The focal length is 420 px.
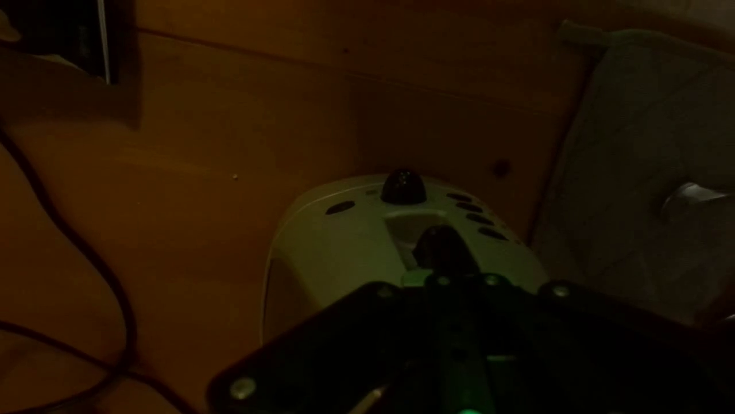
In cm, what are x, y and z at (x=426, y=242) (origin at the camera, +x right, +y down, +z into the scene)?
(2.3, 1.3, 16.5)

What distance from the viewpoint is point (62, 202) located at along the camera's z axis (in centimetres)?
27.0

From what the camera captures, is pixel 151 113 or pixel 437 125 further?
pixel 437 125

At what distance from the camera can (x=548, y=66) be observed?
295mm

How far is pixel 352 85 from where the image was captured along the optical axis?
0.912 ft

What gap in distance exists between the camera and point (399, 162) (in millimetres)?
302

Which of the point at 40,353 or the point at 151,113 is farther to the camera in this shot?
the point at 40,353

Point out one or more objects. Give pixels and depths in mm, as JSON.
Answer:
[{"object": "dark round knob", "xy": [404, 188], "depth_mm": 238}]

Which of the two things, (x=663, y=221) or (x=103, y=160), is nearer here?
(x=103, y=160)

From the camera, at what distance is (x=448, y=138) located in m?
0.302

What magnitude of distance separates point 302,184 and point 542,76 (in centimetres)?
18.5

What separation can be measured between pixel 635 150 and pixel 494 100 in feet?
0.397

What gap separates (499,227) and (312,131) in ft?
0.451

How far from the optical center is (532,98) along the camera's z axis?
30.2cm

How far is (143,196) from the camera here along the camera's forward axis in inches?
10.96

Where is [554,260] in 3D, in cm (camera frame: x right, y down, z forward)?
(15.4, 4.3, 34.8)

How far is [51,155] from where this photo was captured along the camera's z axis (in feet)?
0.854

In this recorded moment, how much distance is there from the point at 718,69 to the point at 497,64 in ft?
0.546
